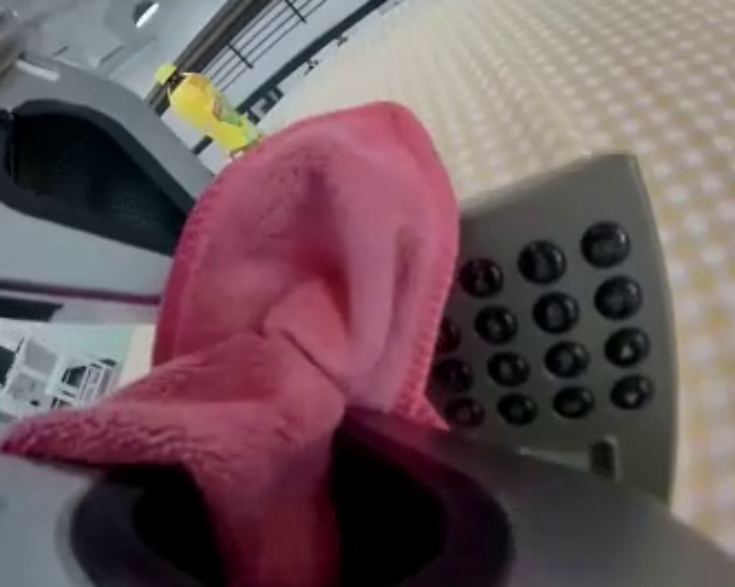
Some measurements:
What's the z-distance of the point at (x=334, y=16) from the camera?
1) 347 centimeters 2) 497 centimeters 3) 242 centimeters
2
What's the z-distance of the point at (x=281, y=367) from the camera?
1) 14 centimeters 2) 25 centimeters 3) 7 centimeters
3
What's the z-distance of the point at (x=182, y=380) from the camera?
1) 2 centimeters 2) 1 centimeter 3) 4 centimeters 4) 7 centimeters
4
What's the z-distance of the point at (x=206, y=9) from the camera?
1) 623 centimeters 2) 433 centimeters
2
